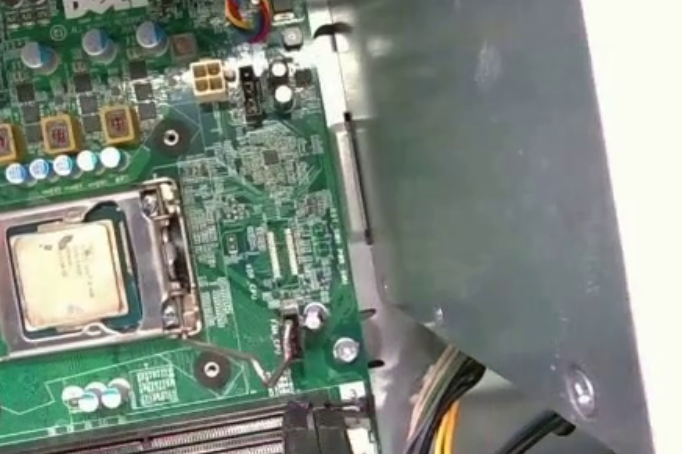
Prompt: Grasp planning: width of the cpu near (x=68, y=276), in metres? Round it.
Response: 0.03

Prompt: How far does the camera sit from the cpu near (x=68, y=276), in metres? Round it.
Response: 0.19

